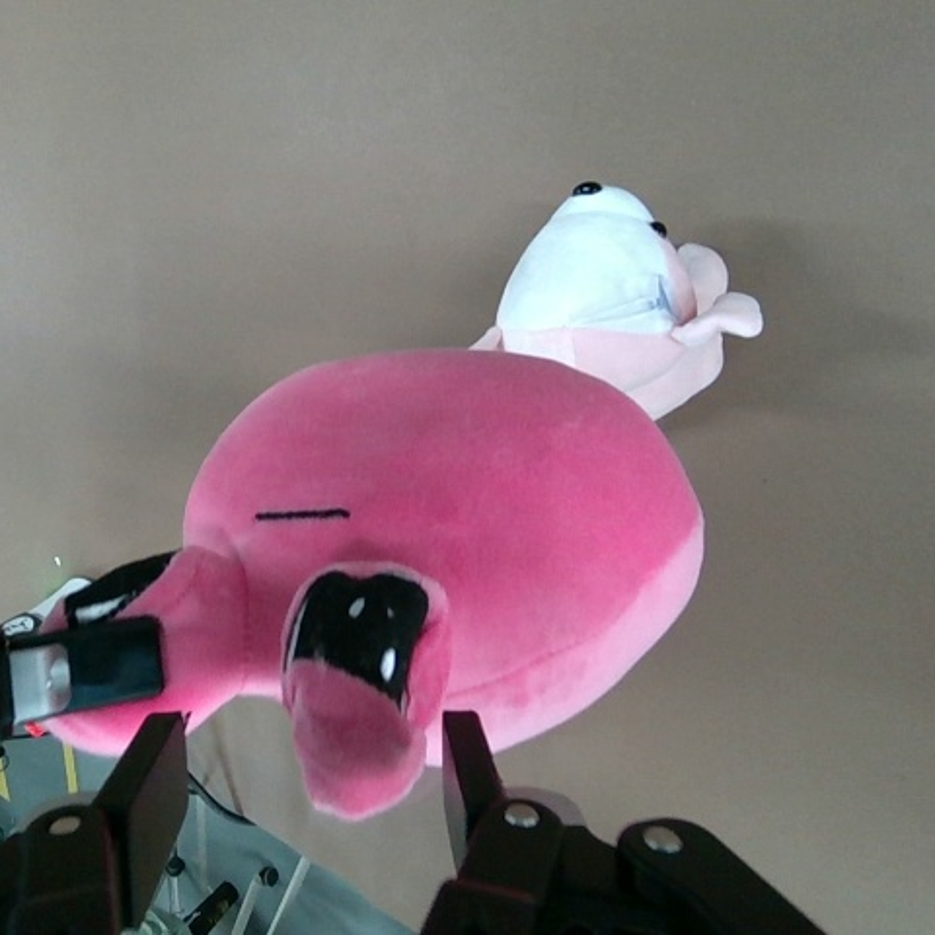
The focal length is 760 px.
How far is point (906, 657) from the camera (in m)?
0.500
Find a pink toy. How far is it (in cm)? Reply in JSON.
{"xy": [427, 530], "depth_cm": 20.9}
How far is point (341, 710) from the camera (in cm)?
16.5
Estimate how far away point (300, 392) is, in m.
0.243
